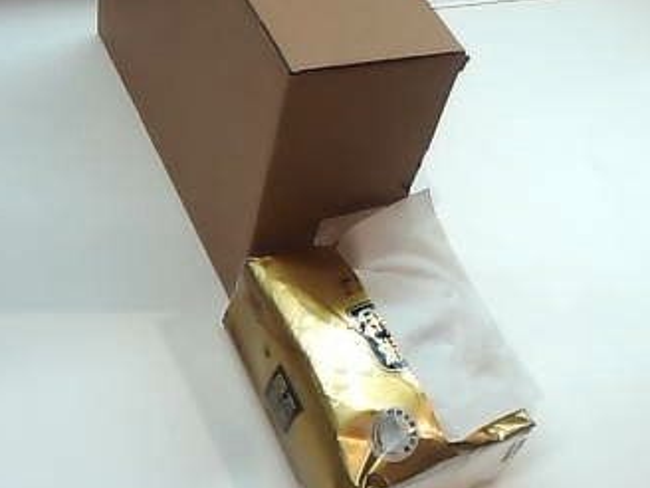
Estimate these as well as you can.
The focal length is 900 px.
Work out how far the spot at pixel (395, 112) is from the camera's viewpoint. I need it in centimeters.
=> 42.0 cm
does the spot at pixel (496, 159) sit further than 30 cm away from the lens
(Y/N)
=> Y
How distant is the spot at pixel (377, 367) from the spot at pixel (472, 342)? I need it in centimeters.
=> 6.1 cm
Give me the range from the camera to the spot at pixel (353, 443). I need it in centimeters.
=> 40.4 cm
